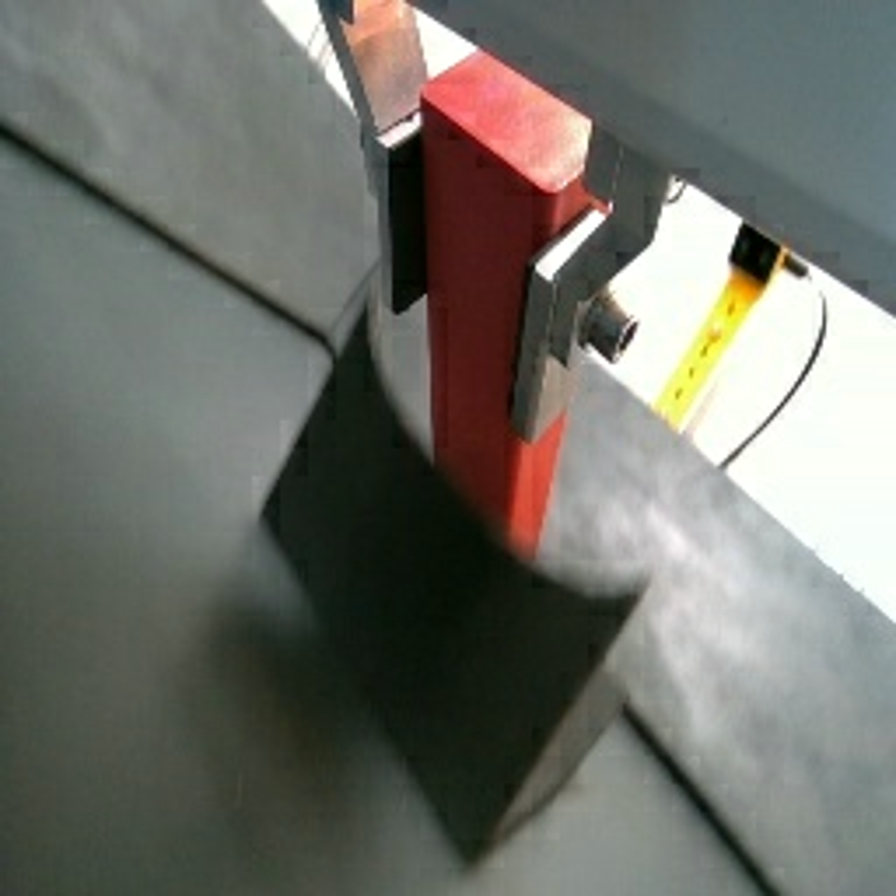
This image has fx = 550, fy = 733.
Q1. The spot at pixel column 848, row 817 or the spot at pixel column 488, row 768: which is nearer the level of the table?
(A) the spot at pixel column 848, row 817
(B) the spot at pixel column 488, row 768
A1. (B)

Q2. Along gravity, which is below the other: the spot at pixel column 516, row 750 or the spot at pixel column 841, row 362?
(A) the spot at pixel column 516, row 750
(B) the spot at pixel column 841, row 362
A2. (A)

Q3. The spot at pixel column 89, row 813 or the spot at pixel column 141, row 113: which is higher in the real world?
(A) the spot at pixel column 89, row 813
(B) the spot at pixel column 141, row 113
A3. (B)

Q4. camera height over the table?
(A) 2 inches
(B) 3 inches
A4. (B)

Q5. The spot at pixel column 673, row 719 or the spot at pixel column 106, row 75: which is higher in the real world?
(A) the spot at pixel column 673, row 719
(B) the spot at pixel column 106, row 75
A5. (B)

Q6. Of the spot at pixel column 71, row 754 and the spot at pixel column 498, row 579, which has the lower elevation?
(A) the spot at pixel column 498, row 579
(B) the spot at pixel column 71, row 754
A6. (B)

